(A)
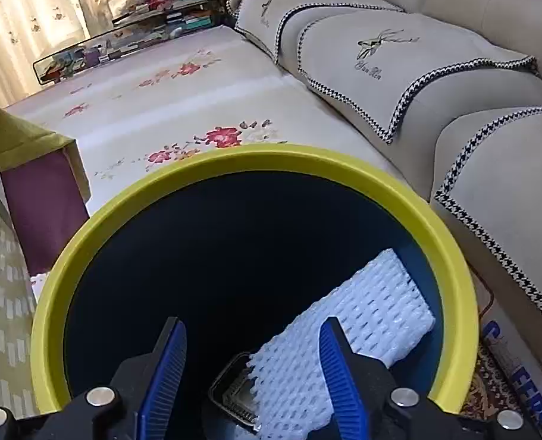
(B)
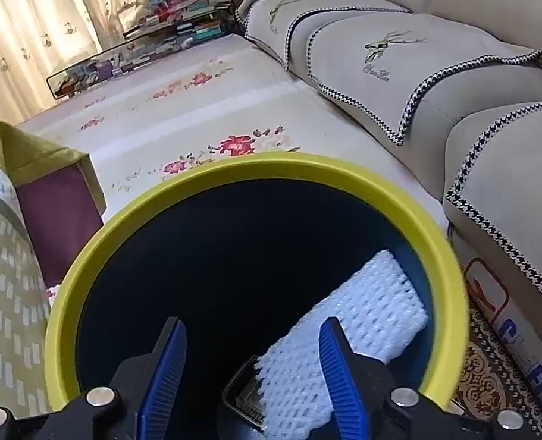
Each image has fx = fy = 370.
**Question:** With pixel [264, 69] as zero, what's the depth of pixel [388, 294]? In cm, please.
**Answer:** -141.8 cm

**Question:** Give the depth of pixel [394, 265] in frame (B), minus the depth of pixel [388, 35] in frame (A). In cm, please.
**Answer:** -68.9 cm

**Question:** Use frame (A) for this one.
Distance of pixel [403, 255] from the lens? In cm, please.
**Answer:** 20.9 cm

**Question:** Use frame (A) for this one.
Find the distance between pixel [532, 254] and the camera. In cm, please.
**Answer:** 48.6 cm

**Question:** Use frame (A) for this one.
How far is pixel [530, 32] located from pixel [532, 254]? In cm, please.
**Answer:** 80.1 cm

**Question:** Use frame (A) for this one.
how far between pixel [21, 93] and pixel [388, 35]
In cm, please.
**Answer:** 259.7 cm

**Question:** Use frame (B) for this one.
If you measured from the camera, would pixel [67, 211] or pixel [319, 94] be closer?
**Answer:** Pixel [67, 211]

